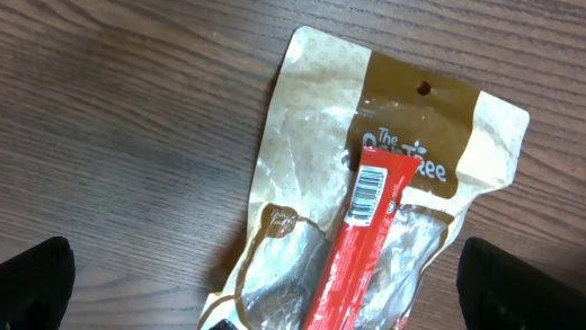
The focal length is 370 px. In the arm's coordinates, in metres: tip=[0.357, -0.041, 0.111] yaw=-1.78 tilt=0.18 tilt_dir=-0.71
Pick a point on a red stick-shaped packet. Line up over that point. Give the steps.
Red stick-shaped packet: pixel (388, 168)
Where the gripper would land: (241, 125)
Error right in the picture ≈ 0.076 m
Error up in the picture ≈ -0.015 m
Picture right, in the arm's axes = (cos(yaw), sin(yaw)) = (cos(-1.78), sin(-1.78)) = (-0.208, -0.978)
Picture up, in the arm's axes = (-sin(yaw), cos(yaw)) = (0.978, -0.208)
Move = error right × picture right + error up × picture up = 0.076 × (-0.208, -0.978) + (-0.015) × (0.978, -0.208) = (-0.030, -0.071) m
Target = tip + move = (0.357, -0.041) + (-0.030, -0.071) = (0.327, -0.112) m
Length of the move = √((-0.030)² + (-0.071)²) = 0.077 m
Lined up already (within 0.02 m)? 0.077 ≥ 0.02, so no
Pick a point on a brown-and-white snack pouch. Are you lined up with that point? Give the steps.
Brown-and-white snack pouch: pixel (355, 99)
Where the gripper would land: (241, 125)
Error right in the picture ≈ 0.062 m
Error up in the picture ≈ 0.018 m
Picture right, in the arm's axes = (cos(yaw), sin(yaw)) = (cos(-1.78), sin(-1.78)) = (-0.208, -0.978)
Picture up, in the arm's axes = (-sin(yaw), cos(yaw)) = (0.978, -0.208)
Move = error right × picture right + error up × picture up = 0.062 × (-0.208, -0.978) + 0.018 × (0.978, -0.208) = (0.005, -0.064) m
Target = tip + move = (0.357, -0.041) + (0.005, -0.064) = (0.362, -0.105) m
Length of the move = √(0.005² + (-0.064)²) = 0.064 m
Lined up (within 0.02 m)? 0.064 ≥ 0.02, so no
